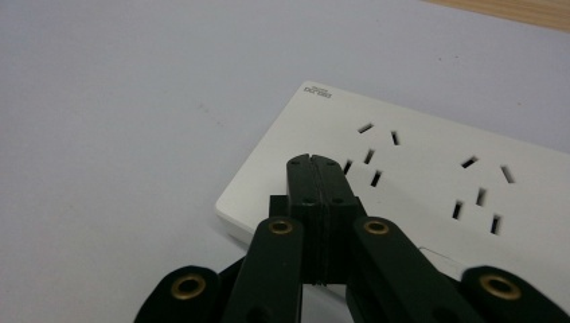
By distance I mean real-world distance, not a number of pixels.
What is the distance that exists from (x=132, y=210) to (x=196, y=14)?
0.190m

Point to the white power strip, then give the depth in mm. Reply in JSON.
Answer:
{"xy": [432, 167], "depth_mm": 119}

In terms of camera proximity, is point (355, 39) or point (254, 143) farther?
point (355, 39)

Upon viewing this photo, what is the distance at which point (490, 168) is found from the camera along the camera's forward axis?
0.115 meters

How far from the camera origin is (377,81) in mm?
185

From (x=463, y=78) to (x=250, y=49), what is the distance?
14.5 centimetres

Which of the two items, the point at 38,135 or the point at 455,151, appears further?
the point at 38,135

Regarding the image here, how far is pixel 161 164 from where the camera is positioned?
0.167 m

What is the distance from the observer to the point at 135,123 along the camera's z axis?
0.189 meters

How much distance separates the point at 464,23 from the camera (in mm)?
208

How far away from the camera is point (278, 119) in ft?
0.472

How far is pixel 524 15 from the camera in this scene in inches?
9.44

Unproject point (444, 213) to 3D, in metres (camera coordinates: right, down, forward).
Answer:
(0.059, 0.019, 0.107)

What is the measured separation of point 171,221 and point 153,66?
0.440 feet

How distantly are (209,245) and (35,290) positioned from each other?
0.082 meters

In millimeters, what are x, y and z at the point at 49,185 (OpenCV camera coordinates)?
(-137, 14, 168)

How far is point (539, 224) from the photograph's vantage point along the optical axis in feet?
0.333

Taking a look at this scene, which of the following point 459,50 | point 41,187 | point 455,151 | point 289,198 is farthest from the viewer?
point 459,50
